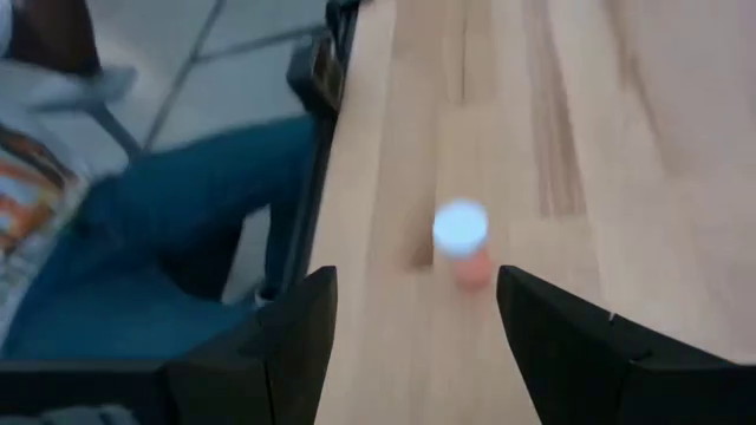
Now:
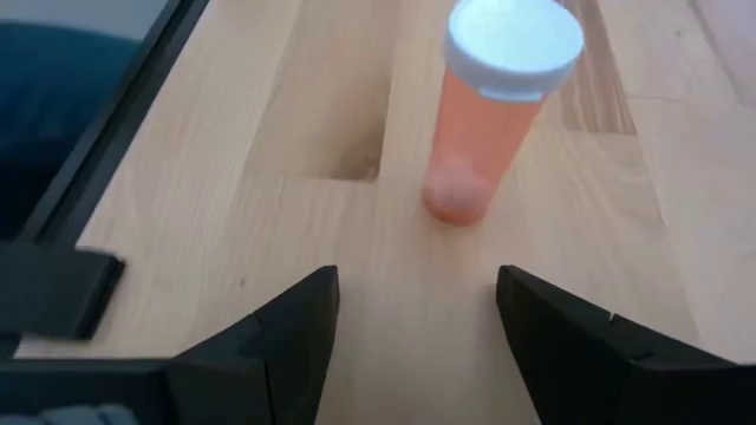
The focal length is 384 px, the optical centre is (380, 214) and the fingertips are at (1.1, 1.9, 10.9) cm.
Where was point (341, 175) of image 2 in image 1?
[414, 269]
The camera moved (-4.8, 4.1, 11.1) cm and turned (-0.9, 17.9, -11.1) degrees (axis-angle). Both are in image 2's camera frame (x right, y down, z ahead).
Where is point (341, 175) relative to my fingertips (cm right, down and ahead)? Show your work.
Same point in image 1: (414, 269)
Lens distortion: small
Without the rotation = (414, 269) rotated by (0.9, -17.9, 11.1) degrees = (282, 258)
Shift in y = 258 − 175 = 83 px
Pixels from centre = 258 − 214 = 44 px
Depth = (focal length × move down − pixels from centre × move ahead) / shift = (384 × 4.1 − 44 × 11.1) / 83 = (1574.4 − 488.4) / 83 = 1086 / 83 = 13.1 cm
Right of the camera = (x − centre x) × depth / focal length = (341 − 380) × 13.1 / 384 = -1.3 cm
Down from the camera = (y − centre y) × depth / focal length = (175 − 214) × 13.1 / 384 = -1.3 cm
Offset = (right, down, depth) − fingertips = (-1.3, -1.3, 13.1) − (1.1, 1.9, 10.9) = (-2.4, -3.2, 2.2) cm
Would the fingertips close on that exact spot? no
